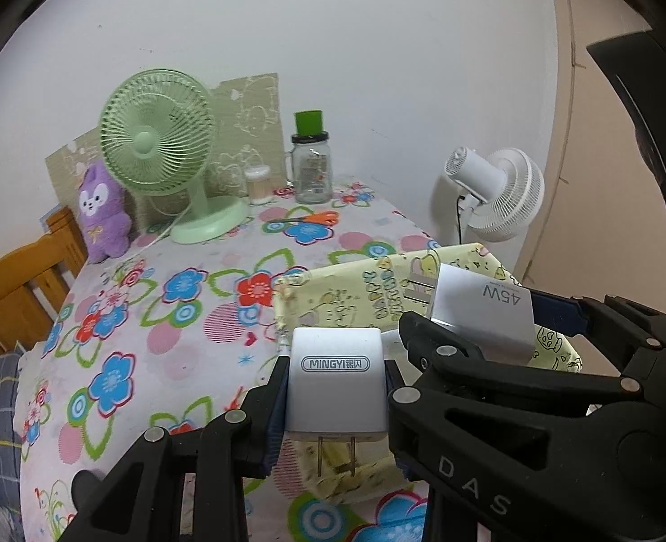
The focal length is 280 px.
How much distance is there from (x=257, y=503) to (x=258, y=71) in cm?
69.2

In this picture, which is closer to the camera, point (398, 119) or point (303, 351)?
point (303, 351)

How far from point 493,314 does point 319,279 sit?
0.131 metres

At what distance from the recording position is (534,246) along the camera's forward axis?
3.337 ft

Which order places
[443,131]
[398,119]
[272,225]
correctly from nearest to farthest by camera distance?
[272,225] → [398,119] → [443,131]

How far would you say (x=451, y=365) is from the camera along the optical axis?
7.5 centimetres

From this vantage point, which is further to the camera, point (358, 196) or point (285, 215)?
point (358, 196)

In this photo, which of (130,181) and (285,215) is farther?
(285,215)

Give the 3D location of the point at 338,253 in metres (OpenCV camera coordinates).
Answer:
(0.008, -0.025, 0.402)

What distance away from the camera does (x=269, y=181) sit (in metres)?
0.554

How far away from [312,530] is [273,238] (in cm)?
40.8

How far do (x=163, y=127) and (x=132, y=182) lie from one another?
0.380ft

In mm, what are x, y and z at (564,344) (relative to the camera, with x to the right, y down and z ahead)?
(167, 48, 141)

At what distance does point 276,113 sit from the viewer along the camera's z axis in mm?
537

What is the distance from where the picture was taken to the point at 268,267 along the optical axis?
0.387 m

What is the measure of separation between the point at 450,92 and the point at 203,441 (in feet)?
2.860

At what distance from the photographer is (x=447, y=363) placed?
0.249ft

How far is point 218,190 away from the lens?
23.28 inches

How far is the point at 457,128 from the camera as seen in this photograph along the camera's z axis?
0.690m

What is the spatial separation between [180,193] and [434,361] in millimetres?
650

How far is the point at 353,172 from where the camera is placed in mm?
684

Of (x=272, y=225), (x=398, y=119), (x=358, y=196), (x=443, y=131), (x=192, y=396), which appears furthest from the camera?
(x=443, y=131)

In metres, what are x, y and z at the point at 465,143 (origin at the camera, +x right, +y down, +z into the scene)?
(0.408, -0.406, 0.728)
